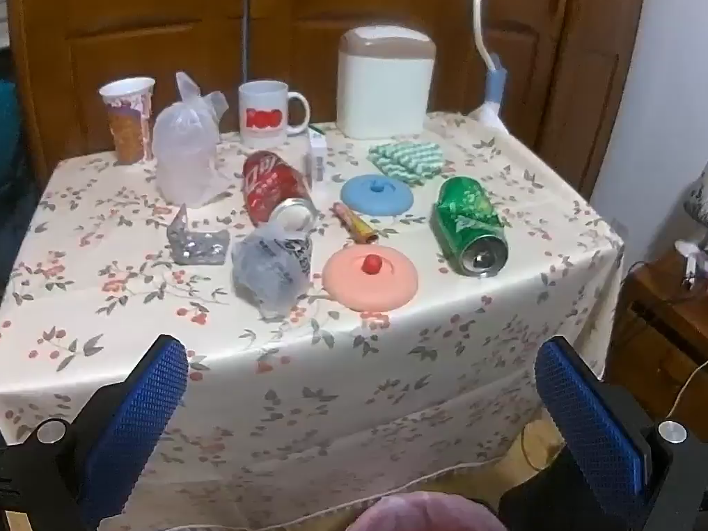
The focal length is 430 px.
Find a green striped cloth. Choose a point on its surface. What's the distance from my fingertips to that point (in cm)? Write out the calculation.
Where the fingertips would meet: pixel (359, 340), depth ≈ 13.1 cm
Green striped cloth: pixel (408, 157), depth ≈ 61.1 cm
Ahead = object depth - fingertip depth = 61.1 - 13.1 = 48.0 cm
Right of the fingertips ≈ 6.9 cm
Down from the fingertips ≈ -13.7 cm
Distance = √(ahead² + right² + down²) = √(48.0² + 6.9² + (-13.7)²) = 50.4 cm
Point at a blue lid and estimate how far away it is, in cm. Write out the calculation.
Pixel: (376, 192)
Edges: (340, 195), (413, 195)
Apparent span = 413 - 340 = 73 px
True span ≈ 9.4 cm
Depth = focal length × true span / apparent span = 430 × 9.4 / 73 = 55.4 cm
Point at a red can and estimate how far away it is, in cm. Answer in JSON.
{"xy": [279, 188], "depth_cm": 47.1}
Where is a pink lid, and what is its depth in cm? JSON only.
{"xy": [370, 272], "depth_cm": 42.1}
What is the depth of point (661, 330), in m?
0.831
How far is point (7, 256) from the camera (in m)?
0.627
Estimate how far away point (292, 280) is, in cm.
37.3
